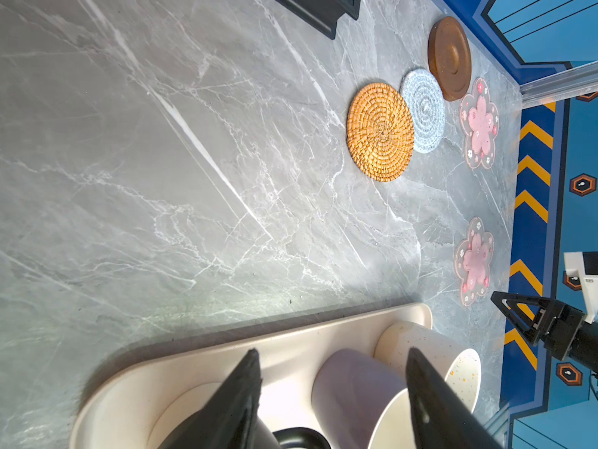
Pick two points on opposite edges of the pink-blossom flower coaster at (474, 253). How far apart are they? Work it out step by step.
Physical span ≈ 15.9 cm
Edges: (468, 305), (477, 217)
Span in pixels = sqrt((477 - 468)^2 + (305 - 217)^2) = 88 px
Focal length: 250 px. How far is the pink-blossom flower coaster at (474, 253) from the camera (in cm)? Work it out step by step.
Distance from the camera = focal length * physical span / span in pixels = 250 * 15.9 / 88 = 45.2 cm
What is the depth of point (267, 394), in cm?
23.4
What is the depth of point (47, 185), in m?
0.146
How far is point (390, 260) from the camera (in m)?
0.333
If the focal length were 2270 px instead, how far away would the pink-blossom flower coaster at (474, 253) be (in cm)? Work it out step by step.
Distance from the camera = focal length * physical span / span in pixels = 2270 * 15.9 / 88 = 410.1 cm
